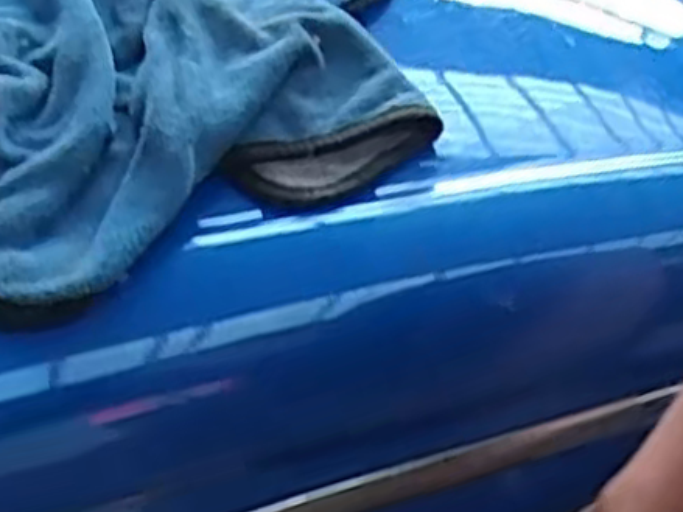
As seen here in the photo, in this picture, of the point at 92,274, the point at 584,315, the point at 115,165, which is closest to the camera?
the point at 92,274

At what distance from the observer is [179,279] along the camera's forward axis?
0.449m

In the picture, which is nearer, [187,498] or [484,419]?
[187,498]

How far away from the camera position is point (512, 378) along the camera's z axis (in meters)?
0.466

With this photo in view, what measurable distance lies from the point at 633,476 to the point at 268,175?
0.195 metres

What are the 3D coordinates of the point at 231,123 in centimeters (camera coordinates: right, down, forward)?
(-4.8, -5.8, 45.3)

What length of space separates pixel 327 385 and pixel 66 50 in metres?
0.195

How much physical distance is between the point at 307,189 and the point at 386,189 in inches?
1.46

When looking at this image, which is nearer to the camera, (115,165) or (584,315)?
(115,165)

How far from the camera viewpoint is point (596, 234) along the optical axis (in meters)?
0.521

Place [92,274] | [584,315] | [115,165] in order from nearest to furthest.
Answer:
[92,274] < [115,165] < [584,315]

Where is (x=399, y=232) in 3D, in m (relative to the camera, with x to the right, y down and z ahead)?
(0.027, -0.011, 0.485)

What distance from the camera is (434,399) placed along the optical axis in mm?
453

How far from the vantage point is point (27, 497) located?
410 millimetres

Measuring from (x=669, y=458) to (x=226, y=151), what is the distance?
220 mm

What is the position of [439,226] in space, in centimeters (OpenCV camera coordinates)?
(4.6, -1.4, 49.0)

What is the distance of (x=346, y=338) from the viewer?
0.464 metres

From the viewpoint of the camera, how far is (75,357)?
436 mm

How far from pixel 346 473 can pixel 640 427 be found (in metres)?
0.149

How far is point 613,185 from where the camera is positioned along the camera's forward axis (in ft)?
1.737

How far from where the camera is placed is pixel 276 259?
0.464 m

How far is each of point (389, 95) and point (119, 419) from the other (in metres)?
0.194

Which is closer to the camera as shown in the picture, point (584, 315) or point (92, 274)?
point (92, 274)
